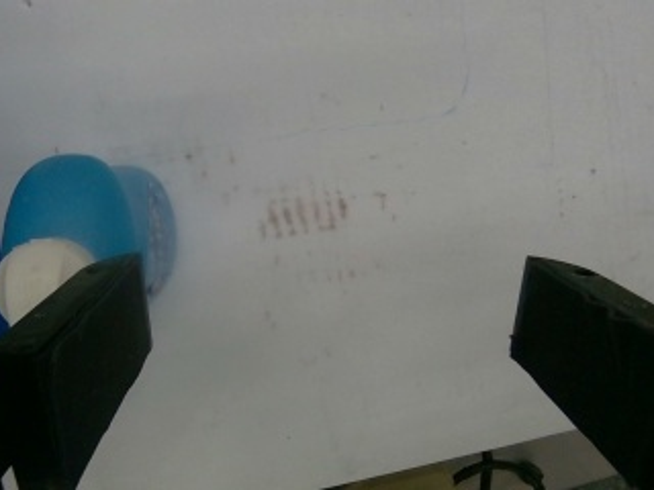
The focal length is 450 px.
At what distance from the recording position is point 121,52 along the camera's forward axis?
30.8 cm

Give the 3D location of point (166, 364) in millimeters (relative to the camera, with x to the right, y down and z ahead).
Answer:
(-128, 95, 341)

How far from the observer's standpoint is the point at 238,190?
33.9 cm

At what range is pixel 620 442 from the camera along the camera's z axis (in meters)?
0.07

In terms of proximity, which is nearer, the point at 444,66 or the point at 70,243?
the point at 70,243

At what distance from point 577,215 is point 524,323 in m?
0.36

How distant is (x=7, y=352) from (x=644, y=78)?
50.0 centimetres

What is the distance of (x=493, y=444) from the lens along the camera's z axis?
41.8 cm

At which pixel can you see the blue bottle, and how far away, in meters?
(82, 239), 0.161 meters

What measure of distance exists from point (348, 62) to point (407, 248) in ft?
0.51

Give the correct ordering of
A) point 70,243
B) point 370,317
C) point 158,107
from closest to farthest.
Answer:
point 70,243 → point 158,107 → point 370,317

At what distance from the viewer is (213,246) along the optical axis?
0.34 meters

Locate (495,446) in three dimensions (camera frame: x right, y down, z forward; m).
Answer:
(0.153, 0.184, 0.419)

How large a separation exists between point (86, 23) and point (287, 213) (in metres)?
0.20

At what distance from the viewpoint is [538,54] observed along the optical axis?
0.38 m

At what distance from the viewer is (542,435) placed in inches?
16.90

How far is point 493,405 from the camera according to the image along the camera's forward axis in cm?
41.3

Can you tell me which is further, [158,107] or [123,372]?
[158,107]
